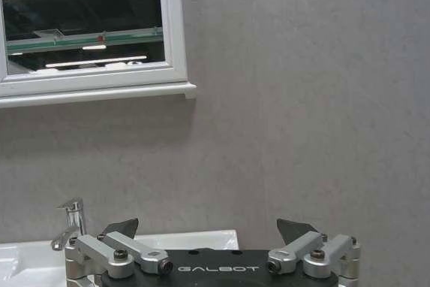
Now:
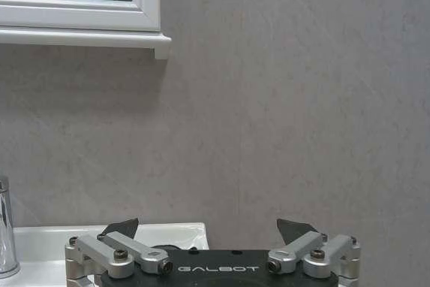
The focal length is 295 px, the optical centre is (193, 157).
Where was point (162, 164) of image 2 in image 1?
[198, 182]
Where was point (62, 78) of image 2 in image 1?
[117, 120]
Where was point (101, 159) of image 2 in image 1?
[149, 181]
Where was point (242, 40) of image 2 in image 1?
[256, 76]
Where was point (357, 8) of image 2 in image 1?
[357, 36]
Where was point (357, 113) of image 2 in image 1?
[367, 127]
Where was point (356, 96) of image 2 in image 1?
[364, 112]
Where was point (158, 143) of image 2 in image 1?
[193, 166]
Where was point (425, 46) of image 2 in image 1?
[428, 61]
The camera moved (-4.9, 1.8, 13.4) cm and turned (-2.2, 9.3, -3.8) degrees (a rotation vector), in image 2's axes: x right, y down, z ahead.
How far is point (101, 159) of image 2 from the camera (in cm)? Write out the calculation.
In image 1: (149, 181)
Lens distortion: small
With the camera's turn undone = (149, 181) rotated by (2.2, -9.3, 3.8) degrees = (97, 166)
Disparity in y = 166 - 159 = 7 px, too small to triangulate
Depth by eye ≈ 63.0 cm
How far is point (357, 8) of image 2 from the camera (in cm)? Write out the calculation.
In image 1: (357, 36)
Lens distortion: small
With the camera's turn undone = (357, 36) rotated by (2.2, -9.3, 3.8) degrees = (308, 41)
Disparity in x = 308 - 357 = -49 px
Pixels from centre = 308 - 193 = 115 px
Depth = (focal length * move right - pixels from centre * move ahead) / disparity = (295 * (-4.9) - 115 * 13.4) / (-49) = (-1445.5 - 1541) / (-49) = -2986.5 / (-49) = 60.9 cm
